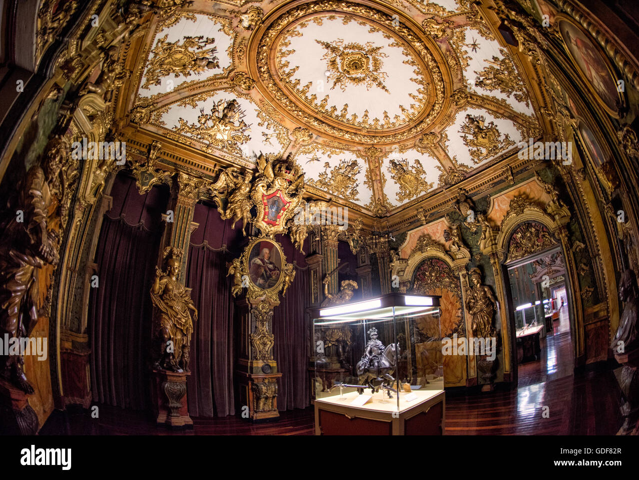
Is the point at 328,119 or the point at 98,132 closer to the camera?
the point at 98,132

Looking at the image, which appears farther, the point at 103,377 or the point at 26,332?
the point at 103,377

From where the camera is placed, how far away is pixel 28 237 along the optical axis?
4.00 metres

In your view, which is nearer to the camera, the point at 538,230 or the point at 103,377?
the point at 103,377

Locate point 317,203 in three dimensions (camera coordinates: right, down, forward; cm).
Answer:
(-5, -111, 1095)

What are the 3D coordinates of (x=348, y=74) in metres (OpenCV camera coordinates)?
(0.65, -3.67, 7.95)

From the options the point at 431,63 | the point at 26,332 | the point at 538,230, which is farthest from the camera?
the point at 538,230

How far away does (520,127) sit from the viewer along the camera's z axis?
844 centimetres

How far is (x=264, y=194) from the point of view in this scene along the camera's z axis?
948cm

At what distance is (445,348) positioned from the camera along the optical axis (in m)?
10.2

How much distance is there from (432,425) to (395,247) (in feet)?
25.3

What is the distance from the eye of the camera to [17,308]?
395 centimetres

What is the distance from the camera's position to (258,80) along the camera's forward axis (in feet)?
25.4

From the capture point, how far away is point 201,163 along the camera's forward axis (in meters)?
8.90

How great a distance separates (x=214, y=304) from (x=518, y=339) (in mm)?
10375

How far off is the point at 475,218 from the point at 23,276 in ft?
32.6

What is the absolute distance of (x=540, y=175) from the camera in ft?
28.5

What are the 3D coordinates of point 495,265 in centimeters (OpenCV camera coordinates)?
(468, 68, 947)

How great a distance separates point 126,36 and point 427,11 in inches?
195

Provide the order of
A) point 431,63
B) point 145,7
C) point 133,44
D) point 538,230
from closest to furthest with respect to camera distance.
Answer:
1. point 145,7
2. point 133,44
3. point 431,63
4. point 538,230

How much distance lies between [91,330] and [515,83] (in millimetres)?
9837

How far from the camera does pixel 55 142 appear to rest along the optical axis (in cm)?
446

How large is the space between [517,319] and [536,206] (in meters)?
8.88
